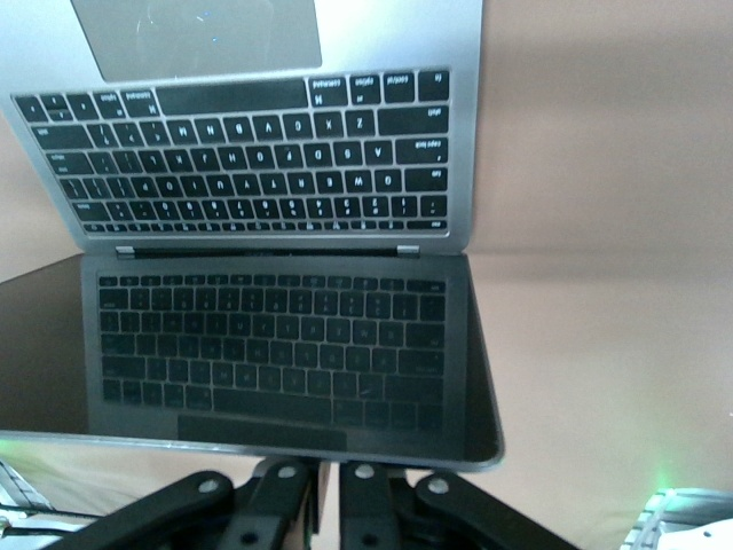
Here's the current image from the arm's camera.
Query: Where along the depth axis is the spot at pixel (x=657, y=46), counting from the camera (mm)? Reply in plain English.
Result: The spot at pixel (x=657, y=46) has a depth from the camera of 226 mm.
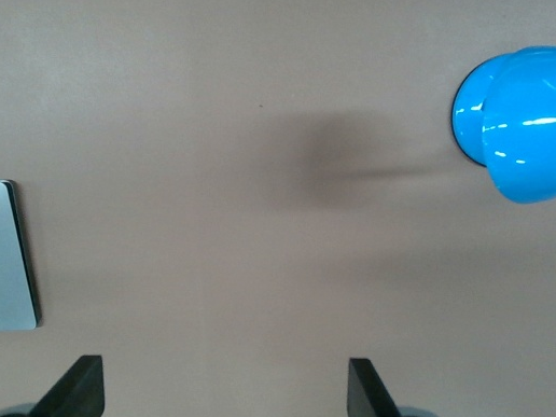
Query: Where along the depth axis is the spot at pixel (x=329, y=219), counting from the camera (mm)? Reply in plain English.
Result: The spot at pixel (x=329, y=219) has a depth from the camera of 564 mm.
